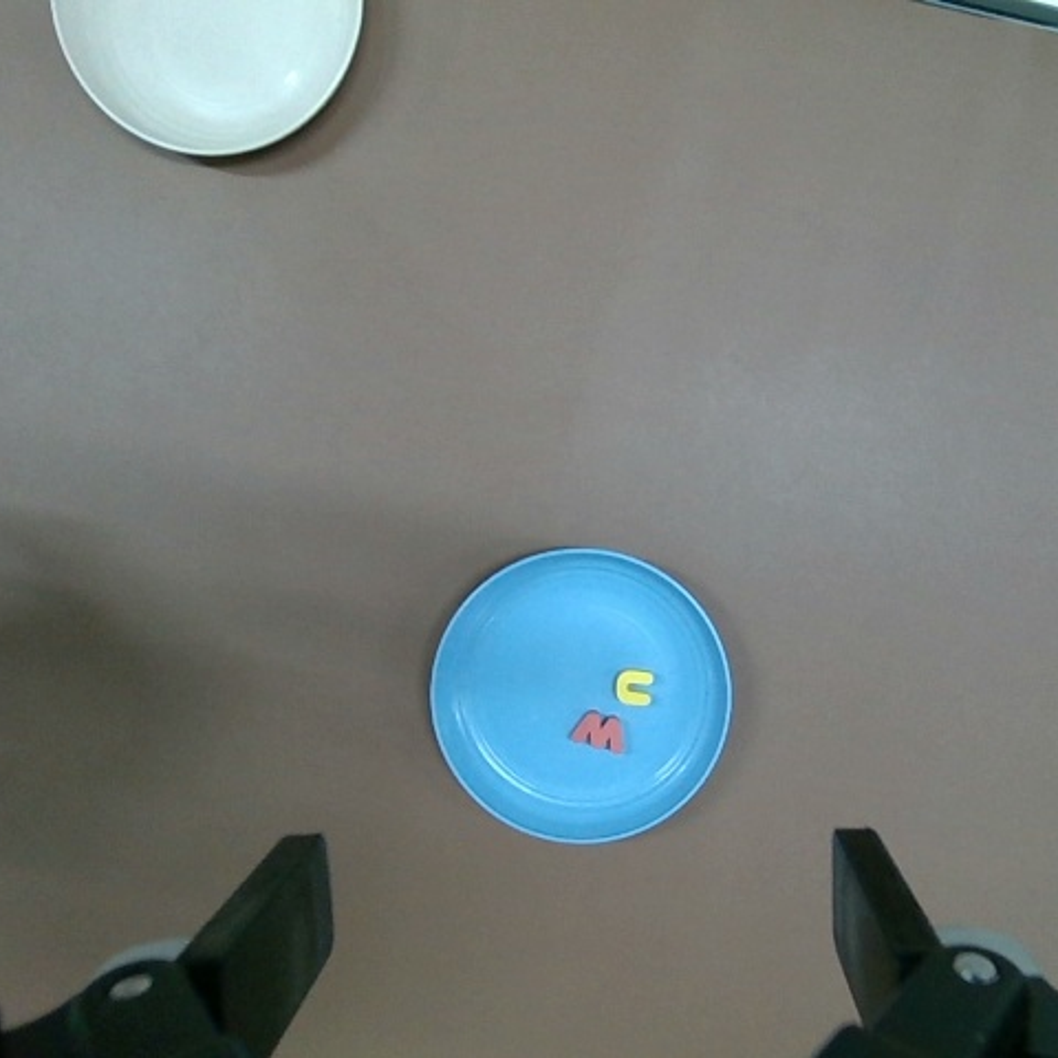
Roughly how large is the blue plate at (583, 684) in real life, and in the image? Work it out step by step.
Physical span: about 19.7 cm
Edge pixels: (433, 696), (730, 696)
Apparent span = 730 - 433 = 297 px
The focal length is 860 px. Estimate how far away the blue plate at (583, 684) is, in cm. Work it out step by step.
Distance from the camera = focal length * physical span / apparent span = 860 * 19.7 / 297 = 57.0 cm
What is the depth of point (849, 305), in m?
0.57
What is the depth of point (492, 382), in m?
0.57
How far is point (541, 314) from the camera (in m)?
0.57
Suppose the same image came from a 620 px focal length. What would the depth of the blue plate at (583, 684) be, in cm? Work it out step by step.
Distance from the camera = focal length * physical span / apparent span = 620 * 19.7 / 297 = 41.1 cm
